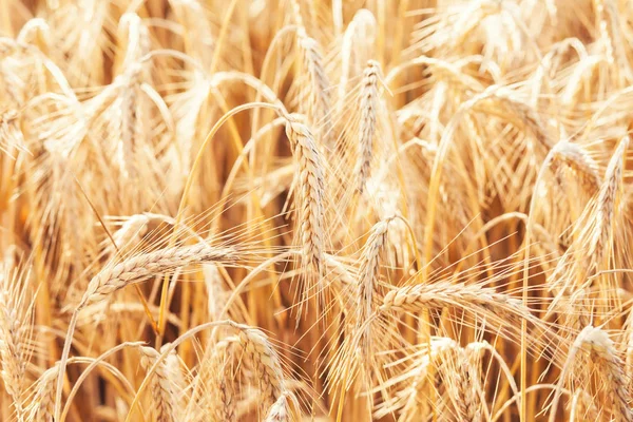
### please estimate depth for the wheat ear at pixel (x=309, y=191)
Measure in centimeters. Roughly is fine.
Its depth is about 62 cm.

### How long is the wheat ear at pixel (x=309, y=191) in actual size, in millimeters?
90 mm or so.

